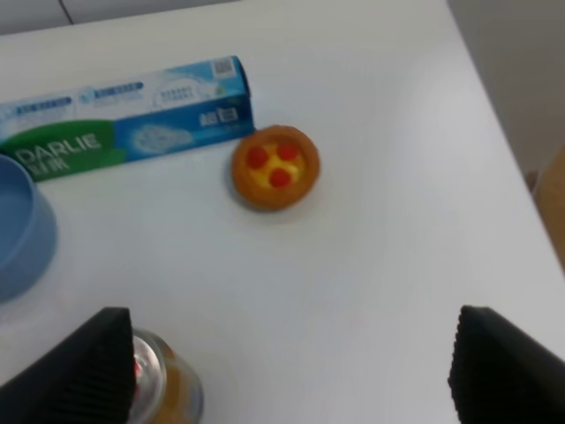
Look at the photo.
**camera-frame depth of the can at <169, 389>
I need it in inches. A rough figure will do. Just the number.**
12

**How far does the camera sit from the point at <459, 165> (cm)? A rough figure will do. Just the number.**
46

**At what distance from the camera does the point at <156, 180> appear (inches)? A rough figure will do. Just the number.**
18

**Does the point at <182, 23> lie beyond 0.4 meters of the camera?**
Yes

